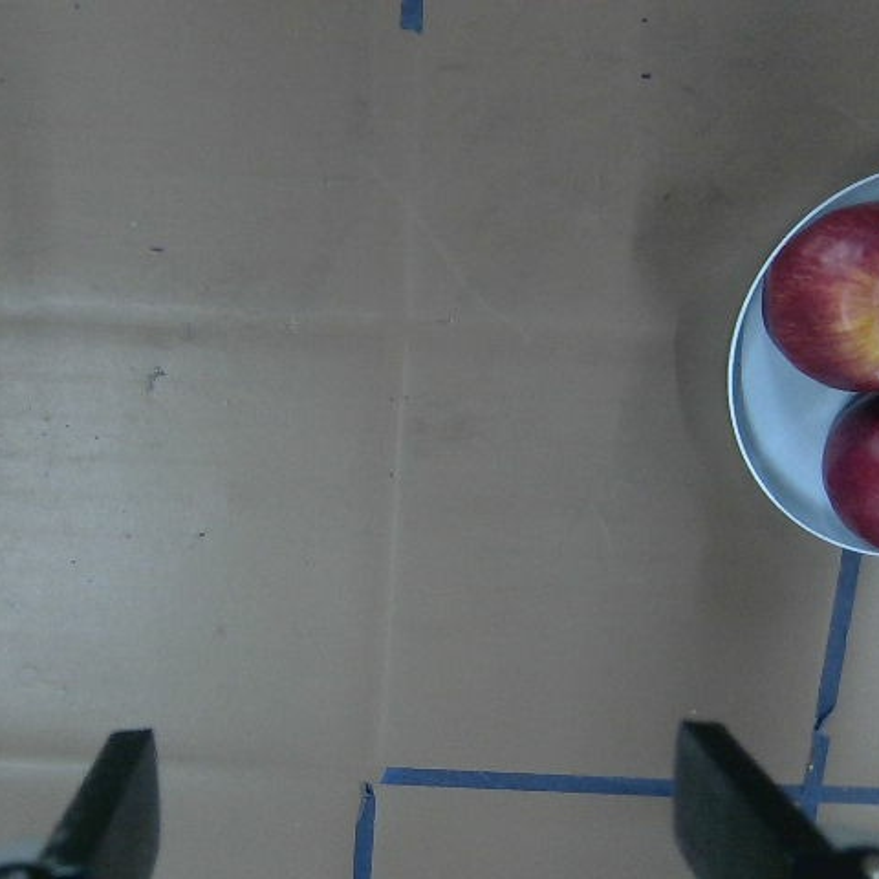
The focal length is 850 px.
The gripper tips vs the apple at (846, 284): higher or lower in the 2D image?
lower
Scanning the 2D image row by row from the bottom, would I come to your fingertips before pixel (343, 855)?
no
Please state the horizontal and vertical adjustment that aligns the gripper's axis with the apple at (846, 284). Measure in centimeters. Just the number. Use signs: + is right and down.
18.6, -10.3
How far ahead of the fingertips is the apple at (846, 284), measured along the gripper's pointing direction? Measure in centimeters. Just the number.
18.6
